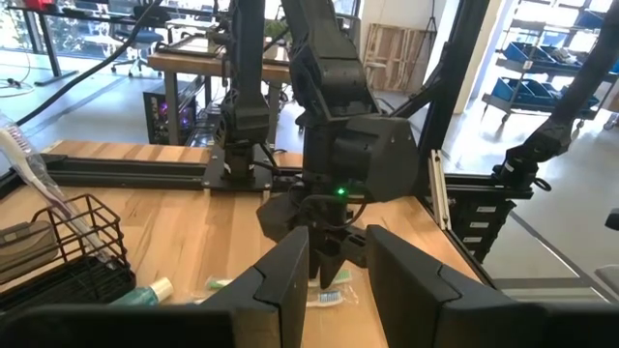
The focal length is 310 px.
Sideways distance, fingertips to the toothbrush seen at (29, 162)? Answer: 10.9 in to the left
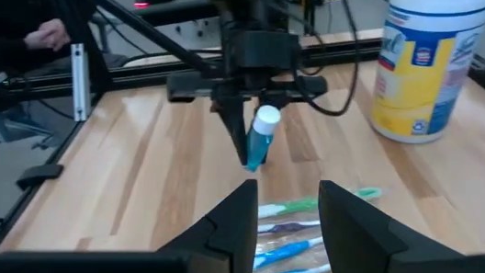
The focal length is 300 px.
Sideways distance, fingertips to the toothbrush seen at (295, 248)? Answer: 1.0 in to the right
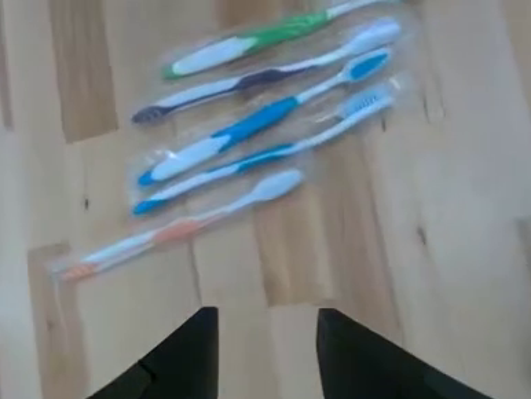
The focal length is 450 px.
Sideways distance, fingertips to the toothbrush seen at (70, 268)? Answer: 5.0 in to the left
